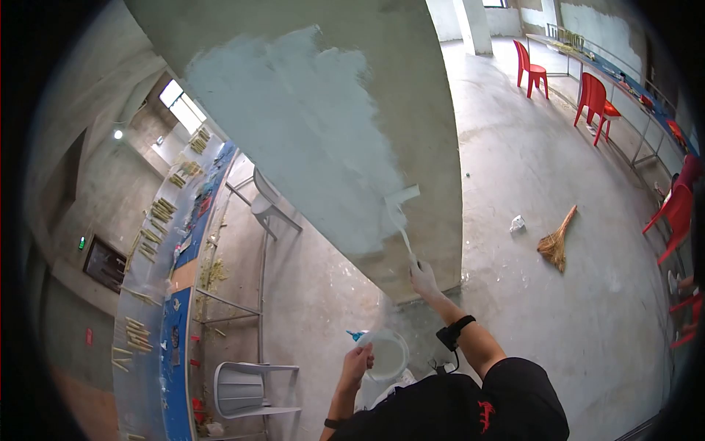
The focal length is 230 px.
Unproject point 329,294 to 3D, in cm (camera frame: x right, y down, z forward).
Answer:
(-29.2, 50.6, 179.6)

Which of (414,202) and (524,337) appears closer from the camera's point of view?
(414,202)

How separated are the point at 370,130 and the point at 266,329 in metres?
2.000

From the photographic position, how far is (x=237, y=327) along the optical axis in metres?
1.942

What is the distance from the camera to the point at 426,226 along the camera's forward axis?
80.9 cm

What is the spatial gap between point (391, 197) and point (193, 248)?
1806 mm

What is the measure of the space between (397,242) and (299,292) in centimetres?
134.3

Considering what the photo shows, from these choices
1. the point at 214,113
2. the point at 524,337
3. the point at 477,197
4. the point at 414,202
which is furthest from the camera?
the point at 477,197

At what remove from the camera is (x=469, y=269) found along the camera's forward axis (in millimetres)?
1530

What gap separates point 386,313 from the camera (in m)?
1.586

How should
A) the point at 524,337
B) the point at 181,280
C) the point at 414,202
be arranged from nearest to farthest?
1. the point at 414,202
2. the point at 524,337
3. the point at 181,280

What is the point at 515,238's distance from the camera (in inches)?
57.74

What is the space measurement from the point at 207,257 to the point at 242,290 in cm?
122.6

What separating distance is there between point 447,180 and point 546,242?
4.522ft

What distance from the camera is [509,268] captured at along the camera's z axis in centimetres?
137.6

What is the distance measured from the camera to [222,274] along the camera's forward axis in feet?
8.045

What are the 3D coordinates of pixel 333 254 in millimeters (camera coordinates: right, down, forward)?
(-284, 192, 2030)

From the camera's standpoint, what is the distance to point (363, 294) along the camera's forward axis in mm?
1717

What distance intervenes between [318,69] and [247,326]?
7.456ft

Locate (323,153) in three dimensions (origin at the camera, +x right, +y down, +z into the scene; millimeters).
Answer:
(-97, -186, 500)

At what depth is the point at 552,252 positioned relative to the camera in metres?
1.264

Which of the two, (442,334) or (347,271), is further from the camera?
(347,271)

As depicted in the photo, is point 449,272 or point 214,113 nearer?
point 214,113
